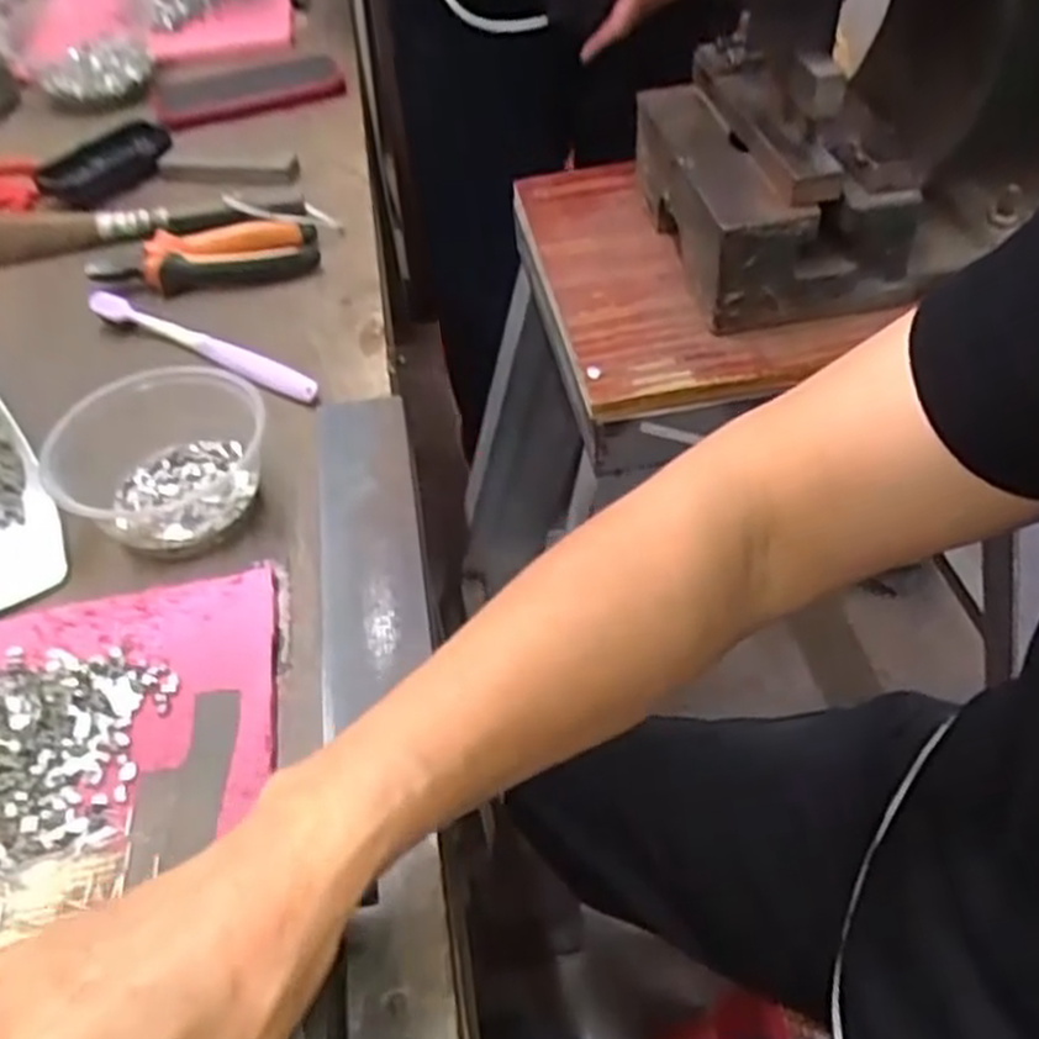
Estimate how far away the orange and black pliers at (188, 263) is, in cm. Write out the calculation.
Edge pixels: (85, 272), (318, 245)
Actual span across the view ≈ 16.1 cm
Apparent span = √((318 − 85)² + (272 − 245)²) = 235 px
Focal length ≈ 930 px
Depth = focal length × actual span / apparent span = 930 × 16.1 / 235 = 63.7 cm
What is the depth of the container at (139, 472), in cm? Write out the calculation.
Edge pixels: (39, 458), (261, 458)
Actual span across the view ≈ 11.4 cm
Apparent span = 261 − 39 = 222 px
Depth = focal length × actual span / apparent span = 930 × 11.4 / 222 = 47.8 cm
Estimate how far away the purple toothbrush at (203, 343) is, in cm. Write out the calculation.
Edge pixels: (88, 298), (318, 395)
Actual span across the view ≈ 15.4 cm
Apparent span = √((318 − 88)² + (395 − 298)²) = 250 px
Depth = focal length × actual span / apparent span = 930 × 15.4 / 250 = 57.3 cm
